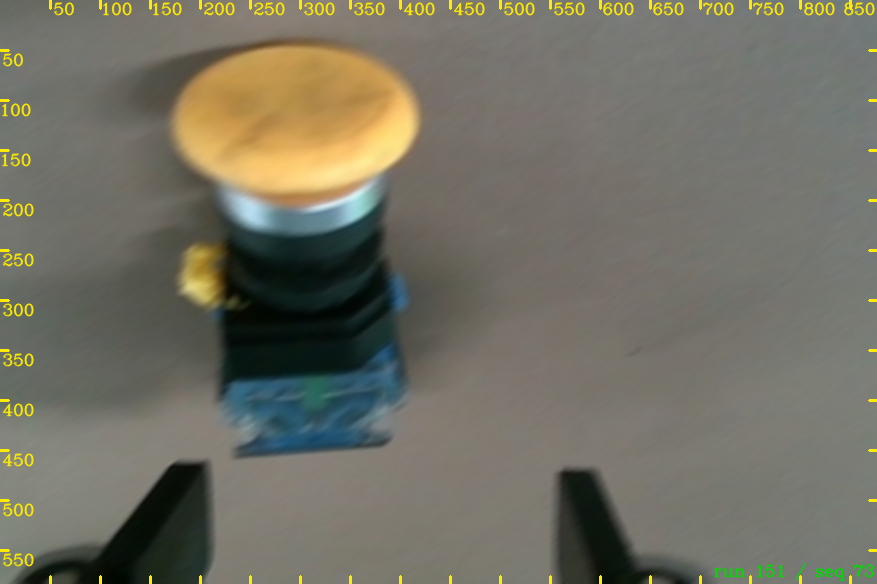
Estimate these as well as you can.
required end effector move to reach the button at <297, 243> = Left: 0.5 in / up: 2.5 in / back: 1.1 in
